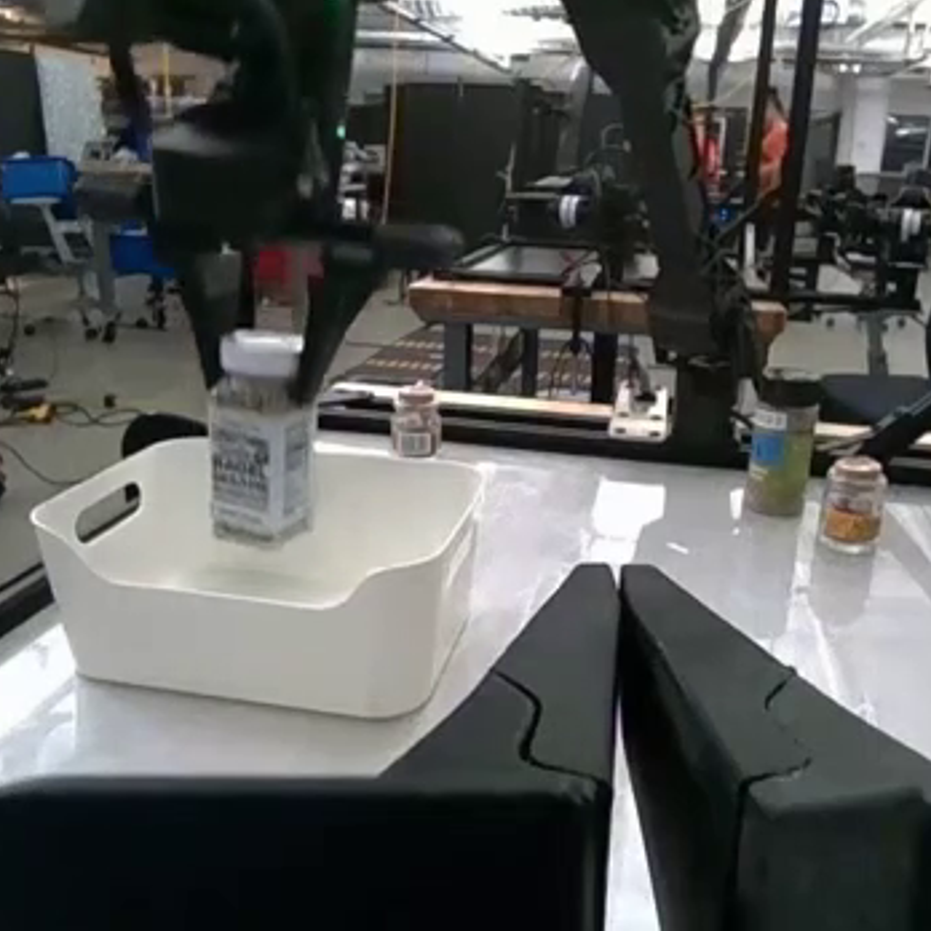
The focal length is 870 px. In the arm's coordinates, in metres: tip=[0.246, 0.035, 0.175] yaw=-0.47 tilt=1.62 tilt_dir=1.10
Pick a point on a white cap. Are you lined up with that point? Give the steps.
White cap: pixel (260, 354)
Going straight down, the gripper lands: below the picture
Offset right in the picture ≈ -0.146 m
Offset up in the picture ≈ 0.309 m
Picture right, in the arm's axes = (cos(yaw), sin(yaw)) = (cos(-0.47), sin(-0.47)) = (0.892, -0.453)
Picture up, in the arm's axes = (-sin(yaw), cos(yaw)) = (0.453, 0.892)
Move = offset right × picture right + offset up × picture up = -0.146 × (0.892, -0.453) + 0.309 × (0.453, 0.892) = (0.010, 0.342) m
Target = tip + move = (0.246, 0.035) + (0.010, 0.342) = (0.256, 0.377) m
Distance to move = √(0.010² + 0.342²) = 0.342 m
Lined up (within 0.02 m)? 0.342 ≥ 0.02, so no
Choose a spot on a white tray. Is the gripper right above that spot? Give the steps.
White tray: pixel (308, 624)
Going straight down, the gripper lands: below the picture
Offset right in the picture ≈ -0.107 m
Offset up in the picture ≈ 0.230 m
Picture right, in the arm's axes = (cos(yaw), sin(yaw)) = (cos(-0.47), sin(-0.47)) = (0.892, -0.453)
Picture up, in the arm's axes = (-sin(yaw), cos(yaw)) = (0.453, 0.892)
Move = offset right × picture right + offset up × picture up = -0.107 × (0.892, -0.453) + 0.230 × (0.453, 0.892) = (0.009, 0.254) m
Target = tip + move = (0.246, 0.035) + (0.009, 0.254) = (0.255, 0.289) m
Distance to move = √(0.009² + 0.254²) = 0.254 m
Lined up (within 0.02 m)? 0.254 ≥ 0.02, so no
